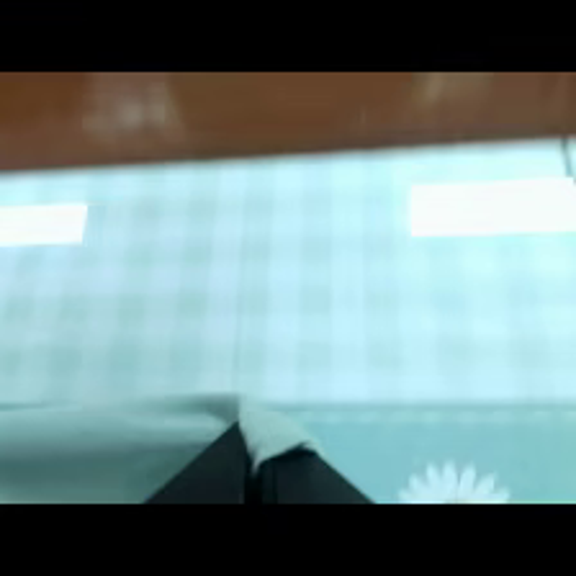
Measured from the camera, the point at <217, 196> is 0.823 m away.
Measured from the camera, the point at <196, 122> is 0.880 m away.
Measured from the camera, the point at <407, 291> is 0.718 m away.
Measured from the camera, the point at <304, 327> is 0.717 m away.
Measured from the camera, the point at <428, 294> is 0.713 m away.
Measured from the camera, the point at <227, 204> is 0.815 m away.
